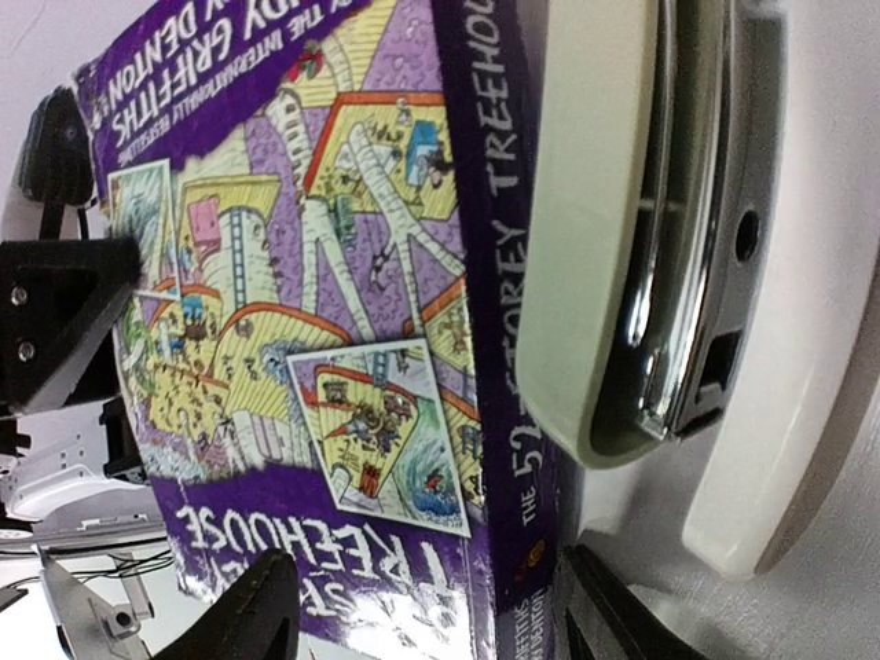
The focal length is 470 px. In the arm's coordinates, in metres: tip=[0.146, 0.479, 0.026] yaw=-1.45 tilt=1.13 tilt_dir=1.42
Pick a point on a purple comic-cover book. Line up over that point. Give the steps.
Purple comic-cover book: at (312, 165)
Going straight down, the gripper lands at: (440, 567)
Offset right in the picture ≈ -0.016 m
Offset up in the picture ≈ 0.083 m
Picture right, in the arm's axes = (cos(yaw), sin(yaw)) = (cos(-1.45), sin(-1.45)) = (0.121, -0.993)
Picture up, in the arm's axes = (-sin(yaw), cos(yaw)) = (0.993, 0.121)
Move = offset right · picture right + offset up · picture up = -0.016 · (0.121, -0.993) + 0.083 · (0.993, 0.121) = (0.080, 0.026) m
Target = tip + move = (0.146, 0.479) + (0.080, 0.026) = (0.226, 0.505) m
Distance to move = √(0.080² + 0.026²) = 0.084 m
Lined up to begin with (within 0.02 m)? 0.084 ≥ 0.02, so no
